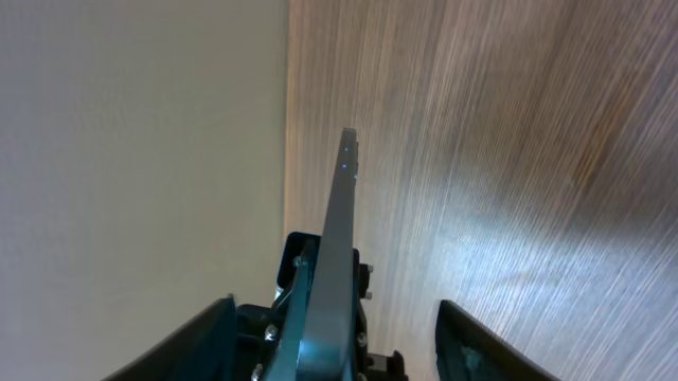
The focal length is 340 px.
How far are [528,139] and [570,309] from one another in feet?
0.504

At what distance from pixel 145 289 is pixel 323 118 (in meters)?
0.353

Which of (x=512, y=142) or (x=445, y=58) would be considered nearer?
(x=512, y=142)

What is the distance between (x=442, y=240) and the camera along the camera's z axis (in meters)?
0.378

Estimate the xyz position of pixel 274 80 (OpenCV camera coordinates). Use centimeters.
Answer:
(-8.8, -15.8, 50.0)

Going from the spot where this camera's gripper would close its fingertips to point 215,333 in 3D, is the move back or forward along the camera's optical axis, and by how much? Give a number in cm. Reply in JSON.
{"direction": "back", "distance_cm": 1.8}

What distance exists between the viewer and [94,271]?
16.99 inches

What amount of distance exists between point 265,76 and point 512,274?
1.296ft

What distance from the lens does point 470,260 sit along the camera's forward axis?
35.7 cm

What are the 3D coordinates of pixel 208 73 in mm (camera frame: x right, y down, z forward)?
(-160, -146, 430)

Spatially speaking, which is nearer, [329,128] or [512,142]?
[512,142]

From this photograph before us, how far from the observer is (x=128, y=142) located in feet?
1.310

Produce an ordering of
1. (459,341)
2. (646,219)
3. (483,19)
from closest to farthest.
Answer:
1. (459,341)
2. (646,219)
3. (483,19)

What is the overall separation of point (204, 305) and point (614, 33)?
0.617m

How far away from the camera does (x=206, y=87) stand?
436 millimetres

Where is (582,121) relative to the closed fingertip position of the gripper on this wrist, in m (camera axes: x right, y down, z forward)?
(0.184, -0.086, 0.160)

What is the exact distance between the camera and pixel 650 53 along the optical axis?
0.718ft

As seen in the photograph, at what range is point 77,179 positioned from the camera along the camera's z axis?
37.9cm

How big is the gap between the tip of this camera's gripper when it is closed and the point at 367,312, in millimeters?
447

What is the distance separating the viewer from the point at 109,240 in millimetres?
429

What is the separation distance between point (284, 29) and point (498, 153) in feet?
1.105

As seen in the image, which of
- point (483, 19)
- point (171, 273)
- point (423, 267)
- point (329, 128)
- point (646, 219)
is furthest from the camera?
point (171, 273)

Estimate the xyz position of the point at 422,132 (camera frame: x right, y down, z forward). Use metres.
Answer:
(0.090, -0.059, 0.360)

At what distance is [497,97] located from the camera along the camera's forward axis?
0.295 m

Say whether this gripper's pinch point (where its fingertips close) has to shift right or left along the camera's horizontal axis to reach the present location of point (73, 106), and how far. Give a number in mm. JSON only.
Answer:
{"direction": "left", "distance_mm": 270}

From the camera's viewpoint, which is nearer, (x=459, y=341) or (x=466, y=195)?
(x=459, y=341)

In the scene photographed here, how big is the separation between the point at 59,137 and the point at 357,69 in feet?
1.074
